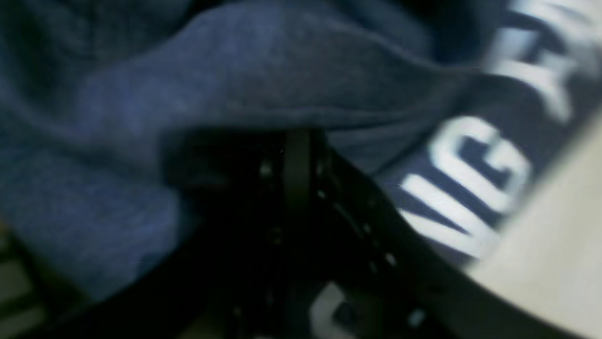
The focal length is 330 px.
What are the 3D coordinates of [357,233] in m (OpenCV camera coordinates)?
(0.013, 0.014, 0.075)

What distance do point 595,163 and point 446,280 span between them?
0.138 metres

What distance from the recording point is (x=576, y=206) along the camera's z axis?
143mm

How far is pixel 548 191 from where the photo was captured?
145 mm

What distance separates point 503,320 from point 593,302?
144 mm

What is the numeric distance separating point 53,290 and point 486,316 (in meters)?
0.228

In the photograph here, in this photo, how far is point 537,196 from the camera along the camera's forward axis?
0.146 m

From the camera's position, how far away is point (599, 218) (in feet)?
0.464

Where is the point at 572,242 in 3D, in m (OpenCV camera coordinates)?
(0.125, 0.034, 0.143)

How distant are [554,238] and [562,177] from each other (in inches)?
1.12

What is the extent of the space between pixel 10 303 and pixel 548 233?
270 mm

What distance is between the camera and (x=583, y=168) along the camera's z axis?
14.3 cm

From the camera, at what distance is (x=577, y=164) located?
0.143 metres

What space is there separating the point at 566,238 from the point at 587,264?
0.015 m

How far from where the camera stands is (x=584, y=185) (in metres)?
0.143

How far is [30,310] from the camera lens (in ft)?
0.617

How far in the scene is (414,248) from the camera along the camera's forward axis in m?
0.067

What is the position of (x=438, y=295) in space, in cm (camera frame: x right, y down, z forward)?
(2.3, 2.1, 5.5)
